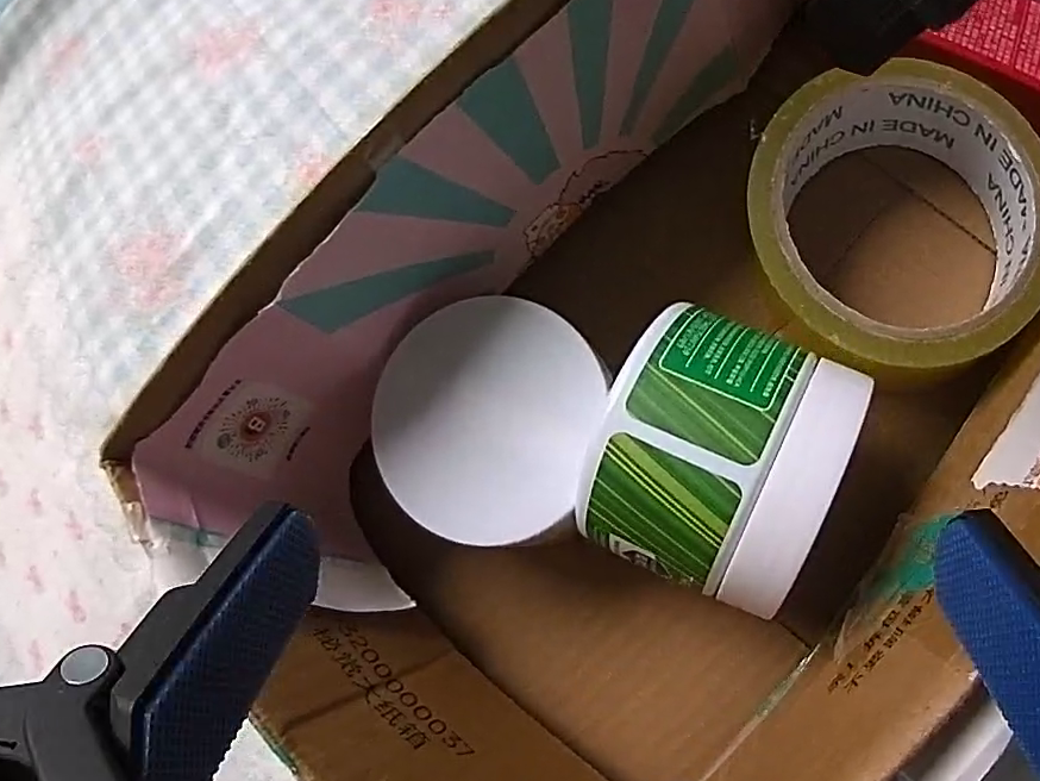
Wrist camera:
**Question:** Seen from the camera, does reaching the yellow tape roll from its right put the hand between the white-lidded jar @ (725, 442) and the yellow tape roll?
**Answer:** no

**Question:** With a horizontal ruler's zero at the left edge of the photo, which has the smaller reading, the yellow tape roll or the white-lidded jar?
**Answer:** the white-lidded jar

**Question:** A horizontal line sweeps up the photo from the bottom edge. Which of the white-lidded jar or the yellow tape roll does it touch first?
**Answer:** the white-lidded jar

